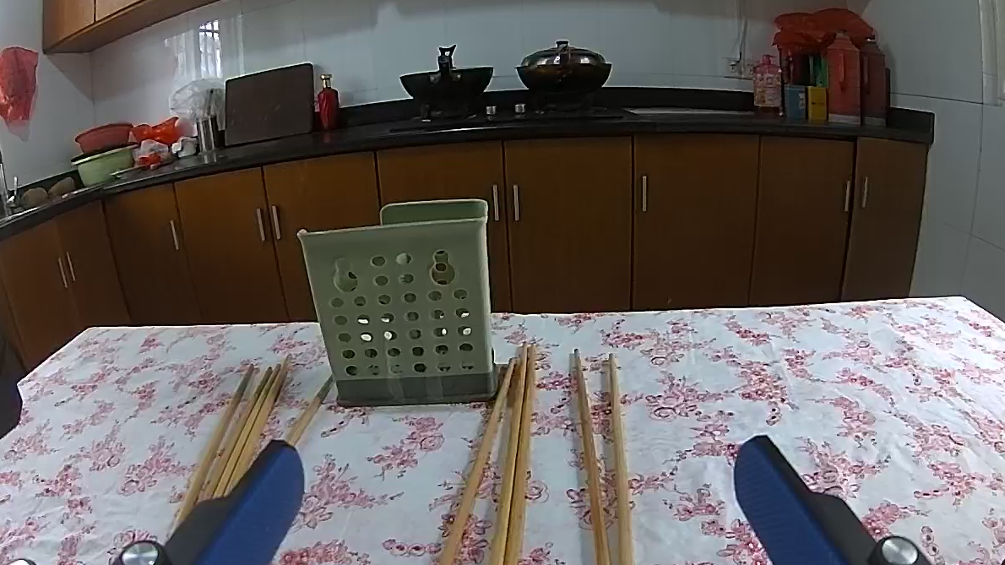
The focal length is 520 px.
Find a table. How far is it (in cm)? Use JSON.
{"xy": [945, 424], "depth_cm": 28.8}
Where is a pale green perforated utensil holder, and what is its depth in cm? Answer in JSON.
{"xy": [403, 306], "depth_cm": 34.6}
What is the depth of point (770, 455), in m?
0.098
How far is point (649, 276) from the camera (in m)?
1.536
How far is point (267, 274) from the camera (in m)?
1.512
